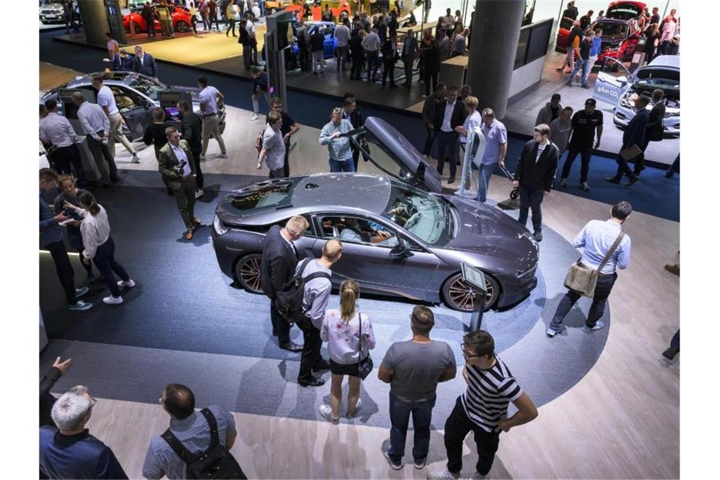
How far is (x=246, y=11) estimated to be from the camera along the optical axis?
2269cm

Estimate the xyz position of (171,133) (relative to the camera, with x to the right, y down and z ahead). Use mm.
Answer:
(-2466, -1392, 6523)

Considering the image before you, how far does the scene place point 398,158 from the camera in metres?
7.03

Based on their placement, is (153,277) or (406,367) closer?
(406,367)

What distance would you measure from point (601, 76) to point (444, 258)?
8.83m

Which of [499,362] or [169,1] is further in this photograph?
[169,1]

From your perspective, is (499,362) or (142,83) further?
(142,83)

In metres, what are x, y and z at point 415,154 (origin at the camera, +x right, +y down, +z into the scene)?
(0.81, -1.25, 7.27)

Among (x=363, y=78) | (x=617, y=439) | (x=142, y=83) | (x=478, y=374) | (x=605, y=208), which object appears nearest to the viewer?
(x=478, y=374)

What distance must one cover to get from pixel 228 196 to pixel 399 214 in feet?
7.29

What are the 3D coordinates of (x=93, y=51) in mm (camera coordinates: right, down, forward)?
(-10051, -7118, 18828)

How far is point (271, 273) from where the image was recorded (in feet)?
15.2

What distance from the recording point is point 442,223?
5883 mm

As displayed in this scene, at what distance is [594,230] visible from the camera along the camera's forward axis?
508cm

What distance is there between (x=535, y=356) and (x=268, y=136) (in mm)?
4571

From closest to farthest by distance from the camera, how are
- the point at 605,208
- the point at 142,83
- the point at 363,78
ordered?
the point at 605,208, the point at 142,83, the point at 363,78

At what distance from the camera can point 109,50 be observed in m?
12.7

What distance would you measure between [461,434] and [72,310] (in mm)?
4646

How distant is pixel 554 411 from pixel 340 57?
13925 millimetres

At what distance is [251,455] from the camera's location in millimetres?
4254

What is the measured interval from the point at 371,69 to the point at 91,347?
13.0 metres

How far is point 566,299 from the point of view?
17.5 ft

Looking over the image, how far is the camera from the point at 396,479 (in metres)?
4.08
